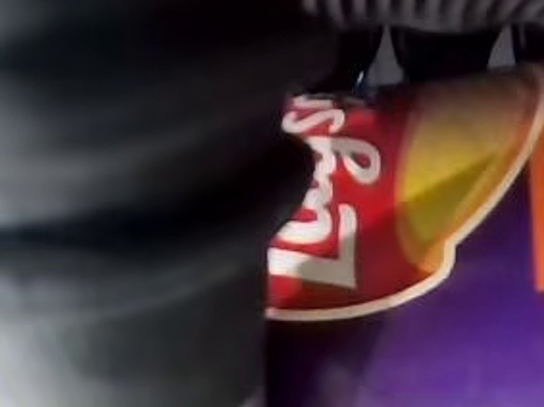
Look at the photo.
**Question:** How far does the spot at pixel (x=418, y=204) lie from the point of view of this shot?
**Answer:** 7 cm

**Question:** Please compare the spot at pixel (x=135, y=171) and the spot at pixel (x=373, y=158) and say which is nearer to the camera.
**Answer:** the spot at pixel (x=135, y=171)

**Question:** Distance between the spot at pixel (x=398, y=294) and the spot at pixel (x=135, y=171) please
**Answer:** 4 cm

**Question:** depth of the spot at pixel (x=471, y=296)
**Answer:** 7 cm

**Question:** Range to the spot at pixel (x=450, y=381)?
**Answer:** 7 cm

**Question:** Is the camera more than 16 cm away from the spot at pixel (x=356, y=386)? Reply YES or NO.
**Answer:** NO

